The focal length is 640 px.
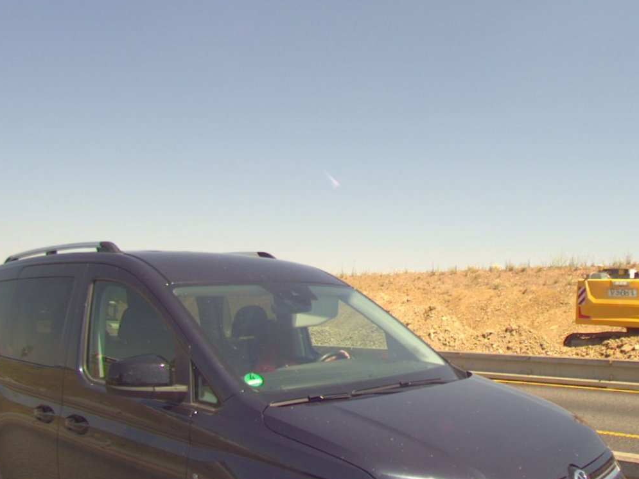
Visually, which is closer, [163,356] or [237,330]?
[237,330]

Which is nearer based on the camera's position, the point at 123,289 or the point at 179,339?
the point at 123,289

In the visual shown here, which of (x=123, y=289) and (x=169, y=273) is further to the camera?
(x=169, y=273)

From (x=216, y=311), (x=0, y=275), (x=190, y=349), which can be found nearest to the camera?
(x=0, y=275)

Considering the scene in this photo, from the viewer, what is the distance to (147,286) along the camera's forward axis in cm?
455

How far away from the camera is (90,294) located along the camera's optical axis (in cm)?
426

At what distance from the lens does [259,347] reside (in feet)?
14.8

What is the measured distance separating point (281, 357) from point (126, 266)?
4.86 ft

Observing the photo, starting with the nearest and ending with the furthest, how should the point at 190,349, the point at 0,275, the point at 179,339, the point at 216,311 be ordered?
the point at 0,275, the point at 190,349, the point at 216,311, the point at 179,339

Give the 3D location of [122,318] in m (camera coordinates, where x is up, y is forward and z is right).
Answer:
(-0.60, 5.00, -1.52)

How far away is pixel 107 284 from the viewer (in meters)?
4.35

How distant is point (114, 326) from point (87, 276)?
617 millimetres

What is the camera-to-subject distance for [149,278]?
467 centimetres

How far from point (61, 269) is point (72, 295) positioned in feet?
1.15

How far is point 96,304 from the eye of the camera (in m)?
4.41

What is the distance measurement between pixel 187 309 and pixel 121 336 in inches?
27.5

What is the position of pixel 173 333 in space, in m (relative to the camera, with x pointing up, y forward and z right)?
(-0.76, 5.27, -1.20)

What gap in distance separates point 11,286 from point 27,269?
0.31 metres

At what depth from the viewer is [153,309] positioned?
5372mm

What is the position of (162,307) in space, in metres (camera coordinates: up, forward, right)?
(-0.56, 5.36, -1.30)

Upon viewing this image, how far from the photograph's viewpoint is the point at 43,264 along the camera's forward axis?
454cm

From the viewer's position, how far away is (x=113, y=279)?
4504 mm

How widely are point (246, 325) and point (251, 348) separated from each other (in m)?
0.30
